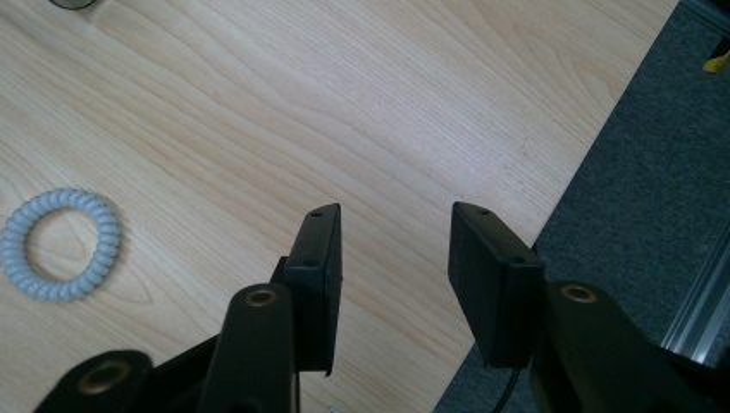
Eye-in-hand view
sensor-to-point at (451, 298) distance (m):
0.19
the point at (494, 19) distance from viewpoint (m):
0.22
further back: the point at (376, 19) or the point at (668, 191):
point at (668, 191)
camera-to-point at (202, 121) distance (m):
0.20
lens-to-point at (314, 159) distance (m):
0.20
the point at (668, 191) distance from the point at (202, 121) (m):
1.17
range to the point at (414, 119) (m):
0.20
